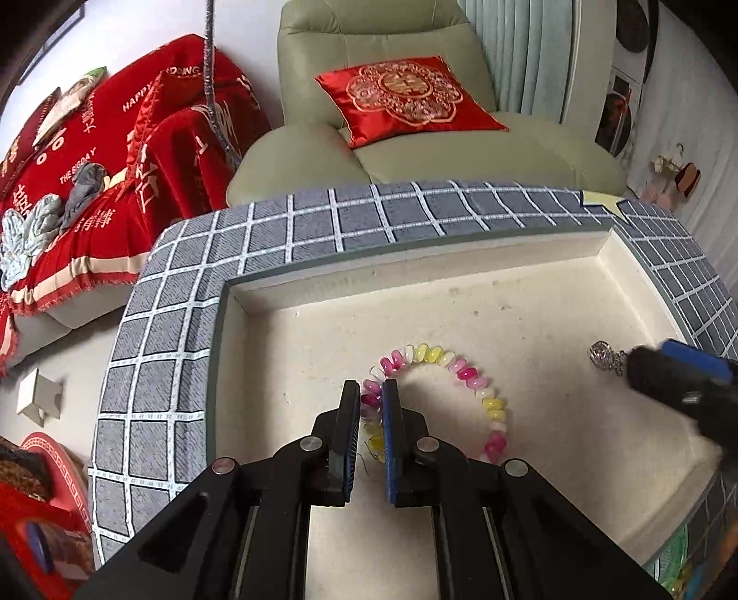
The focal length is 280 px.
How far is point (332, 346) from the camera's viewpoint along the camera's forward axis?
0.497 ft

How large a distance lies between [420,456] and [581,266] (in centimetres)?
20.3

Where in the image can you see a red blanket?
(115, 152)

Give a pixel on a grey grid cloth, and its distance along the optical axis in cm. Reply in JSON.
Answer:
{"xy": [161, 323], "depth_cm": 16.9}

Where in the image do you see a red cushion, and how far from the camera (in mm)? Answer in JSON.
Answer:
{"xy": [406, 99], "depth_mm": 547}

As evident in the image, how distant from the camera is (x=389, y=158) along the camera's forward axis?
50.5cm

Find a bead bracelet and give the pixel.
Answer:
[466,371]

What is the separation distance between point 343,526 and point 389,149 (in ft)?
2.030

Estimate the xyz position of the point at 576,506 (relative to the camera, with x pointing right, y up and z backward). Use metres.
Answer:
(0.102, -0.095, -0.090)

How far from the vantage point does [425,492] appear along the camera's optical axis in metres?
0.065

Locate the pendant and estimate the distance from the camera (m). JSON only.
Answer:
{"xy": [602, 357], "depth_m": 0.129}

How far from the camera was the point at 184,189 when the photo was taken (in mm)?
502

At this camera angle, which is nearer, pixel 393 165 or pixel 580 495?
pixel 580 495

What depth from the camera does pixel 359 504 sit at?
105mm

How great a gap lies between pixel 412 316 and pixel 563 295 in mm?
111

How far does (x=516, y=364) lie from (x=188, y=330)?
207mm

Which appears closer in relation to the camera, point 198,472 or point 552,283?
point 198,472

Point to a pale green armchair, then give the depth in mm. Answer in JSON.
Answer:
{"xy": [415, 152], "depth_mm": 503}

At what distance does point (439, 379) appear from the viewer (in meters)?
0.137

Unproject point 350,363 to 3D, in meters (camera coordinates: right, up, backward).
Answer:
(-0.011, -0.025, -0.146)

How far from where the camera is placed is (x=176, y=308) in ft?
0.581

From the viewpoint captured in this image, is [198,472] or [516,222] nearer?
[198,472]

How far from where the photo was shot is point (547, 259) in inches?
6.98
